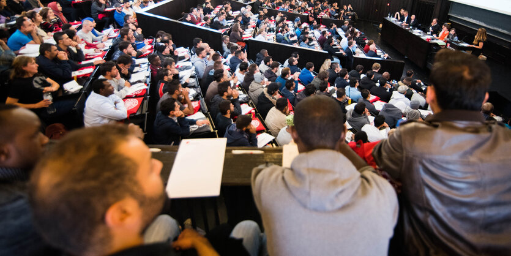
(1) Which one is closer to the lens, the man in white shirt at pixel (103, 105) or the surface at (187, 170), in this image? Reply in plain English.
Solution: Comparing the man in white shirt at pixel (103, 105) with the surface at (187, 170), the nearer to the camera is the surface at (187, 170).
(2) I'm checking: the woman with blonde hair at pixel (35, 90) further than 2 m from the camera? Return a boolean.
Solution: True
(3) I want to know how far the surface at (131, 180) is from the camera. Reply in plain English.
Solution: Looking through the camera, the surface at (131, 180) is about 125.9 cm away.
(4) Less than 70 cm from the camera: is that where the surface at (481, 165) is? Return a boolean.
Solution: False
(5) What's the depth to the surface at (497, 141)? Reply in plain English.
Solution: The surface at (497, 141) is at a depth of 150.3 cm.
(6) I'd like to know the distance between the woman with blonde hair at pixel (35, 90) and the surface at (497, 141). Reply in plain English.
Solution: The distance of the woman with blonde hair at pixel (35, 90) from the surface at (497, 141) is about 411.9 cm.
